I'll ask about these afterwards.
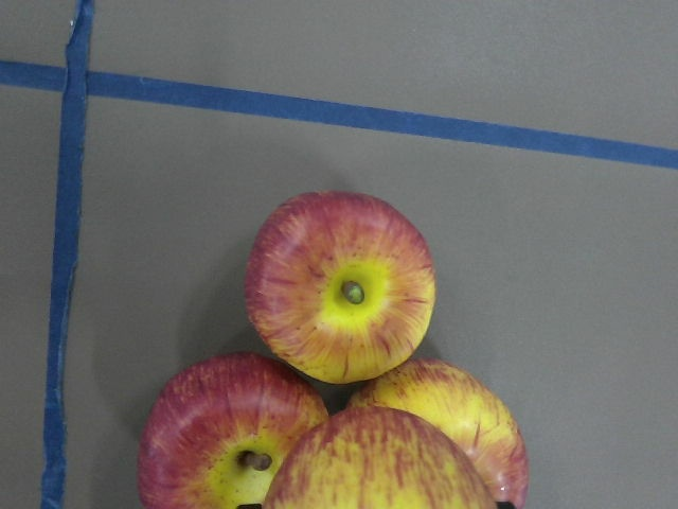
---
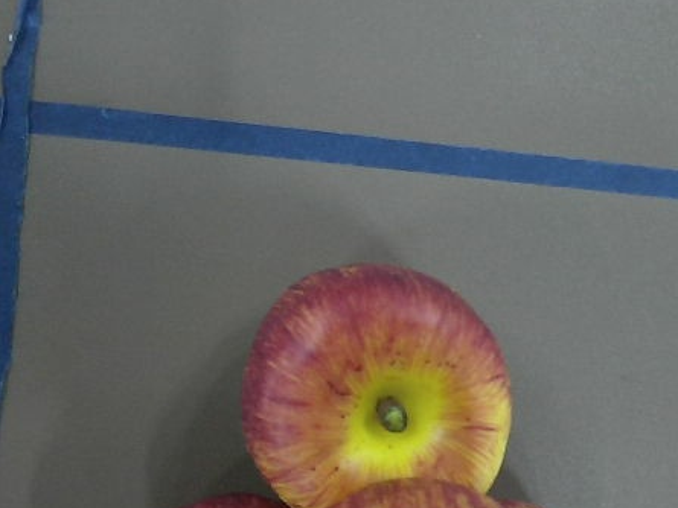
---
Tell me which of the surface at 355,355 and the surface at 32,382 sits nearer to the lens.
That would be the surface at 355,355.
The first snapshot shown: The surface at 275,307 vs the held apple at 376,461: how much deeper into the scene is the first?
About 3.9 cm.
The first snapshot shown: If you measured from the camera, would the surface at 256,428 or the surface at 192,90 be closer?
The surface at 256,428 sits closer.
